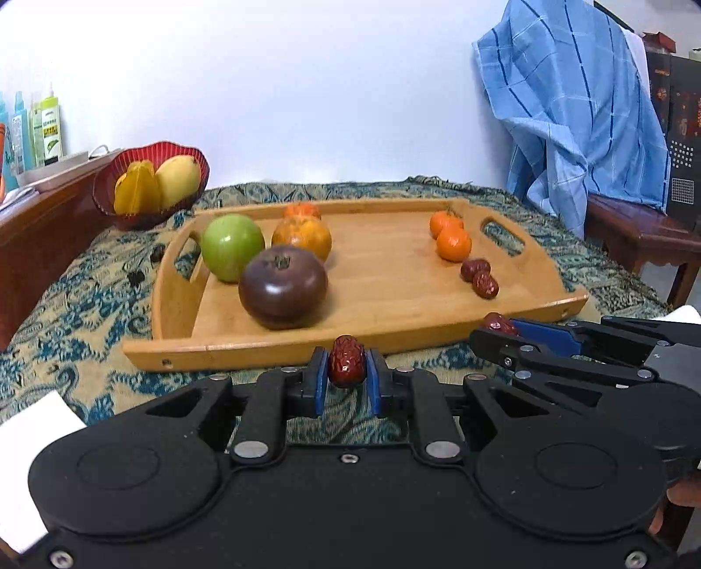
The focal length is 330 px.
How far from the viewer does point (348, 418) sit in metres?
0.185

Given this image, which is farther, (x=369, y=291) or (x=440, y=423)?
(x=369, y=291)

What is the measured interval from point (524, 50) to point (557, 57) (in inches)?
3.75

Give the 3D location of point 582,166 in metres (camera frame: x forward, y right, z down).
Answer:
(0.533, 0.495, -0.233)

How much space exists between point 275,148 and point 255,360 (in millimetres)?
604

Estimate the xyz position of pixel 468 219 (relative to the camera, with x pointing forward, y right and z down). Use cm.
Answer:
(39.8, 15.5, -7.2)

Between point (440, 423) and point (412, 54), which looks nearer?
point (440, 423)

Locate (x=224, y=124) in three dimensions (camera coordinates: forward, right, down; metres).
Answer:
(0.634, -0.277, -0.338)

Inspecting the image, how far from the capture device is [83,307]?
253 millimetres

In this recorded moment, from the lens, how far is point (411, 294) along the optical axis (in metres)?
0.273

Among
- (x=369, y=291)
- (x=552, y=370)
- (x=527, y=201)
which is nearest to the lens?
(x=552, y=370)

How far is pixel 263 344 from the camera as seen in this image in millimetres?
194

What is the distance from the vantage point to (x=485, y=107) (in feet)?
2.345

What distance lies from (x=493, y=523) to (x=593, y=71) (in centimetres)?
104.4

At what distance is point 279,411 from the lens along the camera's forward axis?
0.076 meters

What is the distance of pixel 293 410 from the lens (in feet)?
0.315

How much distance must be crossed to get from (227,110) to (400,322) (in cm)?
64.4

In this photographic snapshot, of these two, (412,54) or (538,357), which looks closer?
(538,357)

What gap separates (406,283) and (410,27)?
664 mm

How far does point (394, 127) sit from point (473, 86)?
24.6cm

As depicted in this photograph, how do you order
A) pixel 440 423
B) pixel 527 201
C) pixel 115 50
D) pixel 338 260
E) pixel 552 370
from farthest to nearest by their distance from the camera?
pixel 527 201
pixel 115 50
pixel 338 260
pixel 552 370
pixel 440 423

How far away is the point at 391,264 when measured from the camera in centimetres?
31.5

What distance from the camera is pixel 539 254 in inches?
11.41
